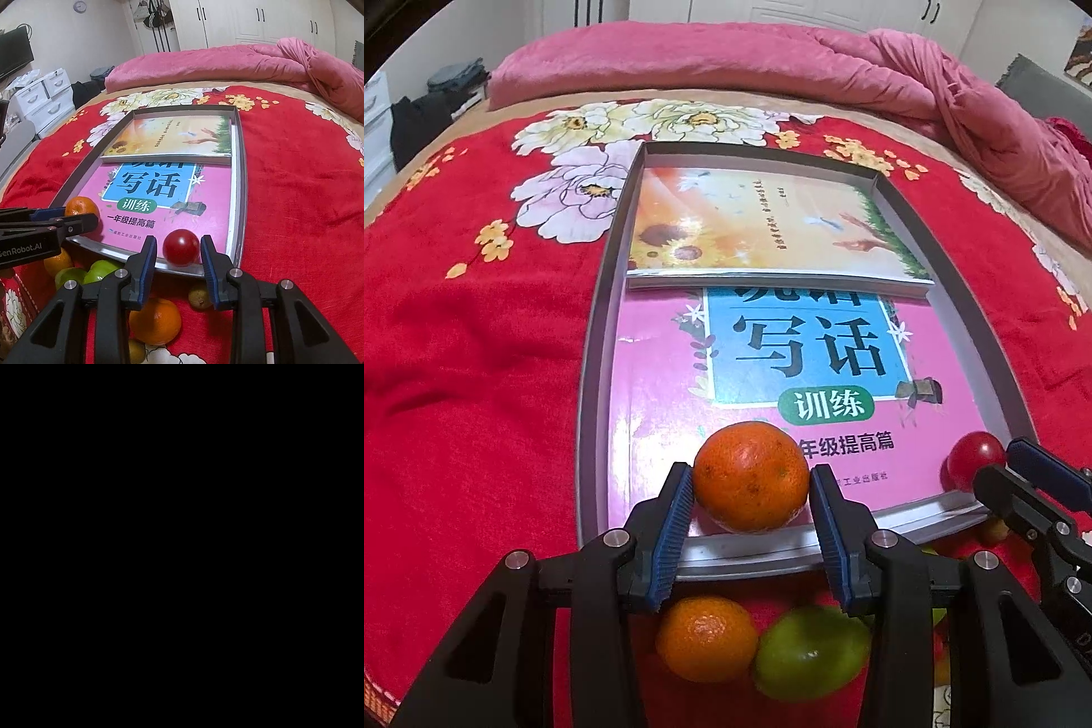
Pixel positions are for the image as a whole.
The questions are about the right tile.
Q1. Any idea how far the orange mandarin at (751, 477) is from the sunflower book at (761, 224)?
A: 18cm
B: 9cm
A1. A

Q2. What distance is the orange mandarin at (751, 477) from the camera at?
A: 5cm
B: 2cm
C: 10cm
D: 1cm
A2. C

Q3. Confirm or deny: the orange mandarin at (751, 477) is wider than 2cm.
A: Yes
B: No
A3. A

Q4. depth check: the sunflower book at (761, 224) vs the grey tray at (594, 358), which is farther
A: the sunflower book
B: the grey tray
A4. A

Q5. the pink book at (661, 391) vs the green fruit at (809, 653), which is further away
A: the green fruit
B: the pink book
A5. B

